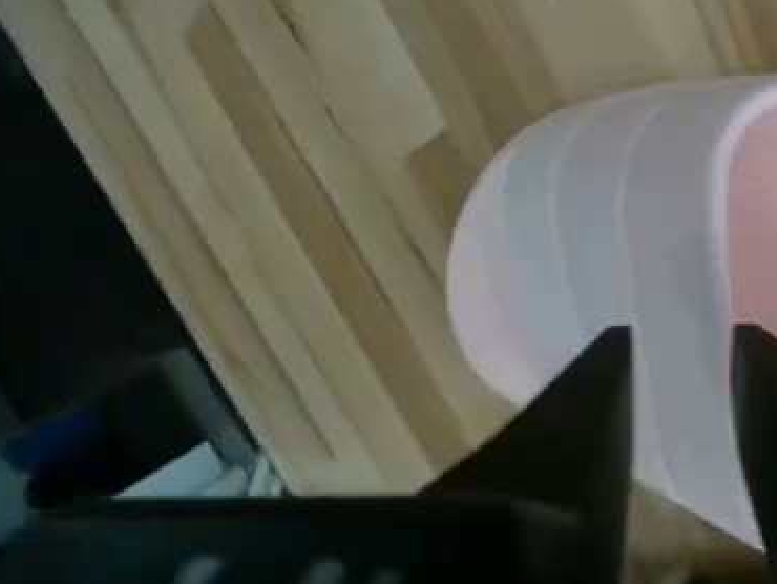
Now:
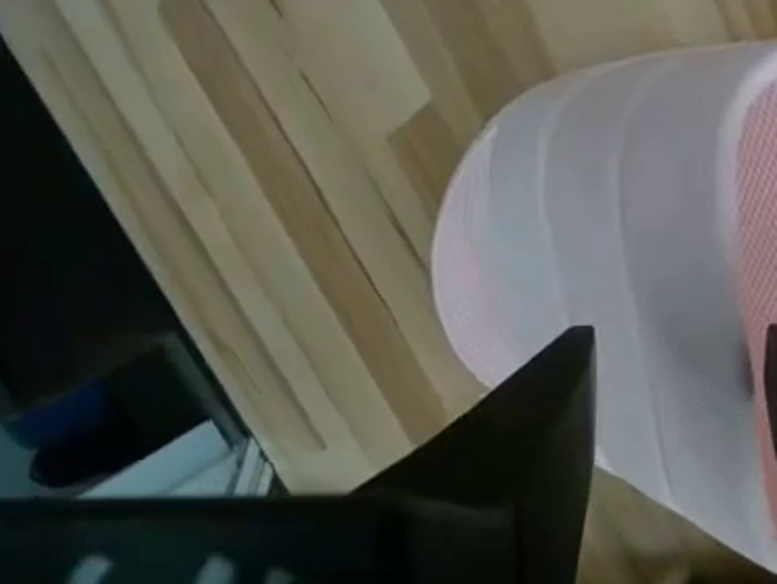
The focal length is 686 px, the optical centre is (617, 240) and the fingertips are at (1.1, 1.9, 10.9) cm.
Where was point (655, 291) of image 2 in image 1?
[658, 301]
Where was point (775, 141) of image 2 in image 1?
[761, 169]
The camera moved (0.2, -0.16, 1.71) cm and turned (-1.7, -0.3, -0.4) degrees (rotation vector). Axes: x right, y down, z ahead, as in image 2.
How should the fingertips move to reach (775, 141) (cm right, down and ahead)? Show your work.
Match in image 1: (761, 169)
Lens distortion: small
With the camera's turn undone = (761, 169) rotated by (1.7, 0.3, 0.4) degrees = (766, 149)
Shift in x = 766 - 775 = -9 px, too small to triangulate
Estimated depth ≈ 14.4 cm
Right of the camera = (x - centre x) * depth / focal length = (775 - 617) * 14.4 / 686 = 3.3 cm
Down from the camera = (y - centre y) * depth / focal length = (141 - 240) * 14.4 / 686 = -2.1 cm
From the fingertips = (right, down, depth) - fingertips = (3.3, -2.1, 14.4) - (1.1, 1.9, 10.9) = (2.2, -4.0, 3.5) cm
Between the fingers? no
